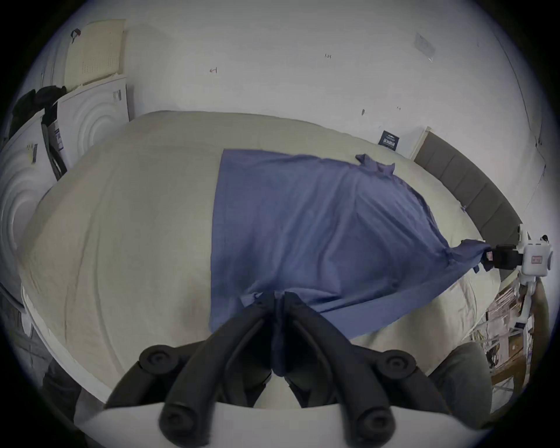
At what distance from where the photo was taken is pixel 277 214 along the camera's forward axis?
282 mm

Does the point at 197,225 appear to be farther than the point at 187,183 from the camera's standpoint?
No

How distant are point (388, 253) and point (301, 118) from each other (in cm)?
97.8

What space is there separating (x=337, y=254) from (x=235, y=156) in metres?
0.32

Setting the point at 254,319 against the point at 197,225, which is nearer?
the point at 254,319

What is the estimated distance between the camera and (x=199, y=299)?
0.559 feet

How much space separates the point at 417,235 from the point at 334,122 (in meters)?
0.94

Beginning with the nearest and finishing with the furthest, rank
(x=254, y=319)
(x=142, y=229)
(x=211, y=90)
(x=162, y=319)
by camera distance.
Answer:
(x=254, y=319) → (x=162, y=319) → (x=142, y=229) → (x=211, y=90)

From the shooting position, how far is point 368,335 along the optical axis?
0.17 meters

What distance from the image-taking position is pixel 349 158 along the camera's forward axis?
0.56 metres

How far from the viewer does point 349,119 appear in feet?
2.98

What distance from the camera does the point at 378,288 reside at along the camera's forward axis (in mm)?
215

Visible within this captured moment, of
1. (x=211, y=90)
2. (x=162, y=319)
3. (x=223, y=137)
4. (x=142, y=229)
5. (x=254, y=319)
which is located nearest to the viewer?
(x=254, y=319)

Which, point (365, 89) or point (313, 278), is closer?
point (313, 278)

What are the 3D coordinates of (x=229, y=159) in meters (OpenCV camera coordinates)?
(-0.121, -0.153, 0.361)

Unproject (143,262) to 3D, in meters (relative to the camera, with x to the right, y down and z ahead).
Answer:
(-0.191, 0.054, 0.177)

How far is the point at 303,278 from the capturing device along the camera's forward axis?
0.21m

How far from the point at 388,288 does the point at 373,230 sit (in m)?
0.12

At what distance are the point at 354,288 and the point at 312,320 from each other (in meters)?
0.17

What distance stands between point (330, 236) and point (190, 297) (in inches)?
9.01

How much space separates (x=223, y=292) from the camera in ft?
0.60

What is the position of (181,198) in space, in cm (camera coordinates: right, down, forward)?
(-17.9, -4.8, 26.5)

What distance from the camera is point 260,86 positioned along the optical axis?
752 millimetres
